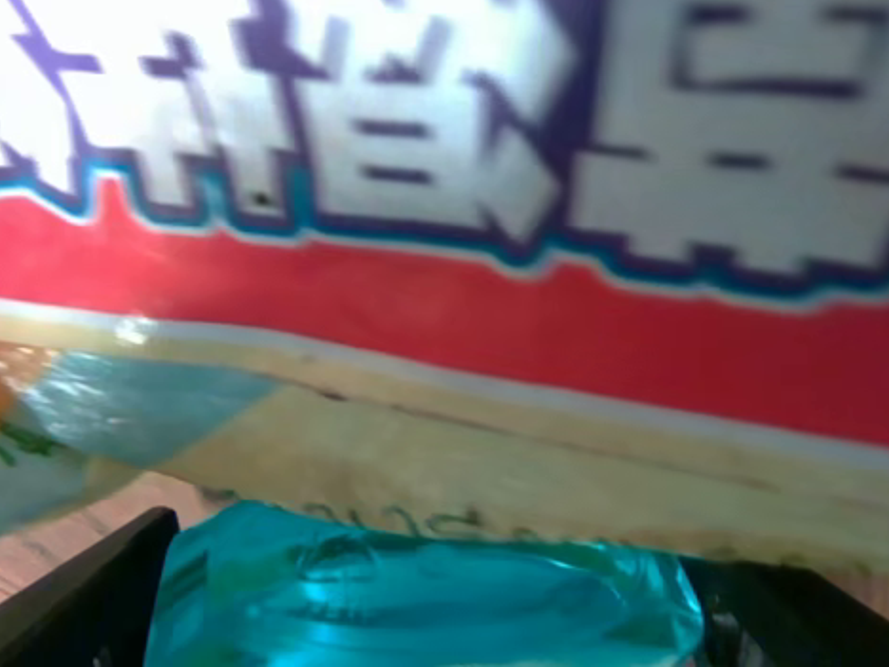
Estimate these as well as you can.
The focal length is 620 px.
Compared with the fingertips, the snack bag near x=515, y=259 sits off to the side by 0.006 m to the right.
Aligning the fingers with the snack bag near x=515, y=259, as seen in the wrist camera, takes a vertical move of 0.060 m up.
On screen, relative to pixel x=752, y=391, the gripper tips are lower.
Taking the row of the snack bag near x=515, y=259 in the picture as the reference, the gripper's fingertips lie below it.
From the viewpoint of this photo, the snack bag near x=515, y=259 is 0.035 m away.
